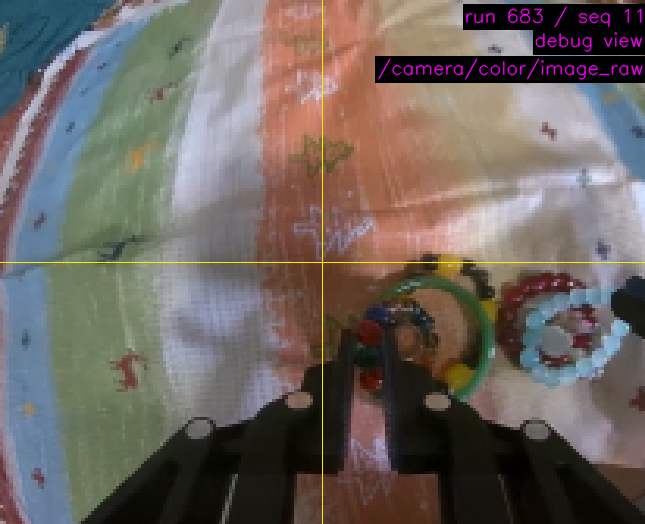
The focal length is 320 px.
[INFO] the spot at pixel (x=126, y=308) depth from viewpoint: 17.2 centimeters.
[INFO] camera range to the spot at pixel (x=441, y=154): 19.7 centimeters.
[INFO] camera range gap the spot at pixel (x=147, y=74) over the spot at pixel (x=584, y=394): 12.0 centimeters.
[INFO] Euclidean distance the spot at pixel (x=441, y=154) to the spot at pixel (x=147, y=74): 30.0 centimeters.
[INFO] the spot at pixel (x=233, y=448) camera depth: 6.5 centimeters.
